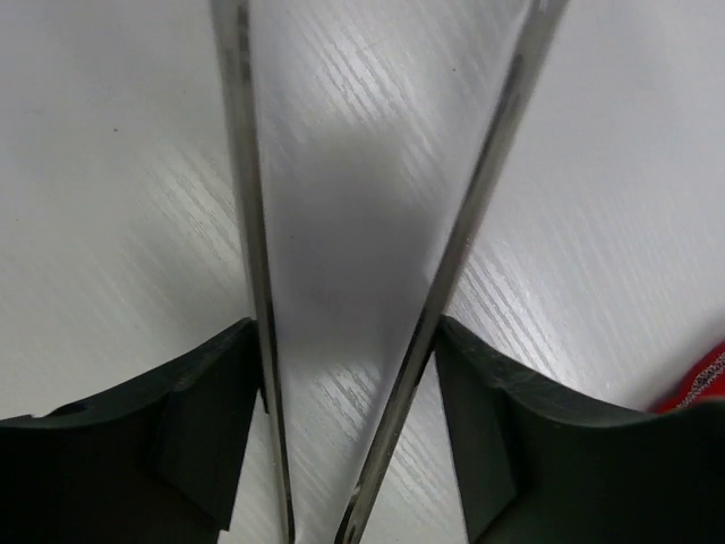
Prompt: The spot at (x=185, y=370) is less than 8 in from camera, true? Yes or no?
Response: yes

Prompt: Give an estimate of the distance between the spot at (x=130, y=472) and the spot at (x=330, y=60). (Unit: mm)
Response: approx. 115 mm

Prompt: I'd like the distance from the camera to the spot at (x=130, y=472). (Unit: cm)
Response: approx. 6.7 cm

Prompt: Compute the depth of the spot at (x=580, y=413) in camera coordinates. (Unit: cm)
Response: approx. 6.9 cm

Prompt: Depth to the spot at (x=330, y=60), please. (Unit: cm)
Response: approx. 12.9 cm

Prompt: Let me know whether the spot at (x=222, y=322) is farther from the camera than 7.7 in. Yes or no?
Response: no

